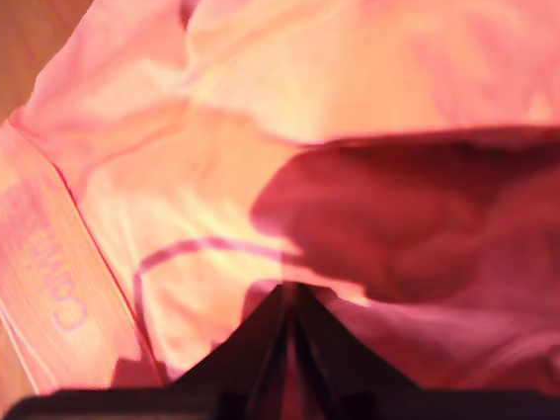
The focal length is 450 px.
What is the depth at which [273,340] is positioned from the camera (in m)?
0.098

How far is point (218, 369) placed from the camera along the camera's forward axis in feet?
0.279

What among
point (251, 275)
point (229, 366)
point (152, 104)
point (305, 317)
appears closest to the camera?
point (229, 366)

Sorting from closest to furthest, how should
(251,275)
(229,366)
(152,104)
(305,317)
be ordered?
(229,366), (305,317), (251,275), (152,104)

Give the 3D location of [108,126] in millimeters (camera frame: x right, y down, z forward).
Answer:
(-64, -31, 168)

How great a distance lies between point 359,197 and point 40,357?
13.5cm

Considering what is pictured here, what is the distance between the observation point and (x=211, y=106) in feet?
0.496

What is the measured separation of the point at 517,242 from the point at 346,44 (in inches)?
2.82

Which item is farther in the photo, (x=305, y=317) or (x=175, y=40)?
(x=175, y=40)

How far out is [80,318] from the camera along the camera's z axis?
16.5 centimetres

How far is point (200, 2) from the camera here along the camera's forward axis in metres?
0.154

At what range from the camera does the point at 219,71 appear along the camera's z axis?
15.1cm

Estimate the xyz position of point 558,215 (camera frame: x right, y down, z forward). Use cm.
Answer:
(6.5, 0.1, 10.6)

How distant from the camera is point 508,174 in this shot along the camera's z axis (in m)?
0.111

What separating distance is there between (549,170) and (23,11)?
24.3 centimetres

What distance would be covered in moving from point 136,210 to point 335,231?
0.238ft

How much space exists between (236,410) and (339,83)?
3.77 inches

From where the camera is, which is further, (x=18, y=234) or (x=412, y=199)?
(x=18, y=234)

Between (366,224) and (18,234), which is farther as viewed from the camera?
(18,234)

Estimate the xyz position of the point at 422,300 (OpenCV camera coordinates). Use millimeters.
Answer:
(36, 23, 113)

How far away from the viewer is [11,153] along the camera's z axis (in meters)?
0.191

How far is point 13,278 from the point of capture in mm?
180

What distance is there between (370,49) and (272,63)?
32 millimetres
